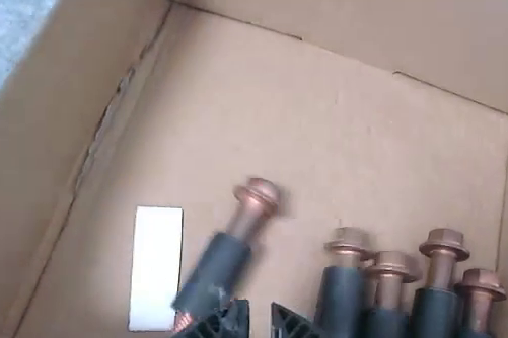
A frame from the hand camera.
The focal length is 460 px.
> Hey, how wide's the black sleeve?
0.7 inches
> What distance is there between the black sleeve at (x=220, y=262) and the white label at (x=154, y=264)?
1.1 inches
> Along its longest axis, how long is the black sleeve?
1.3 inches
